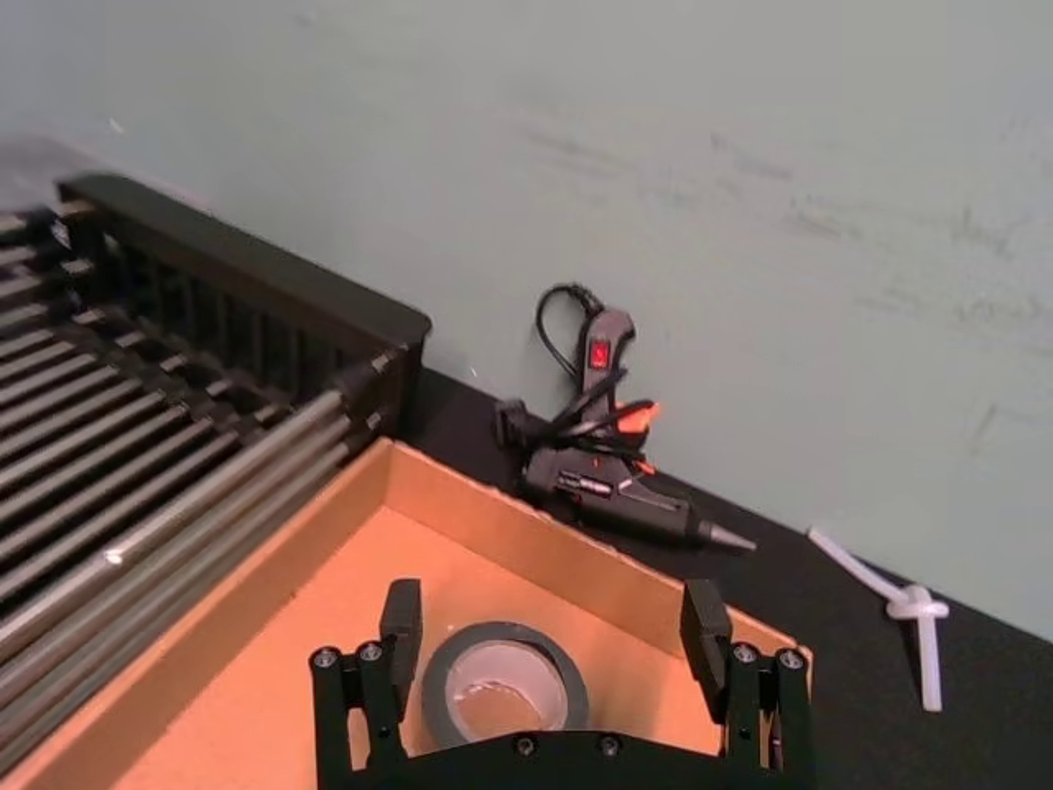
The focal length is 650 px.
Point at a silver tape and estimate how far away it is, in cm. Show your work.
Position in the image: (504, 682)
Endpoints: (424, 691), (577, 669)
Size in pixels = sqrt((577 - 424)^2 + (691 - 669)^2) = 155 px
True size: about 5.5 cm
Distance = focal length * true size / size in pixels = 650 * 5.5 / 155 = 23.1 cm
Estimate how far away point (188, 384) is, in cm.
33.9
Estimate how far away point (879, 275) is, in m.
0.285
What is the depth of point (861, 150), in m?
0.265
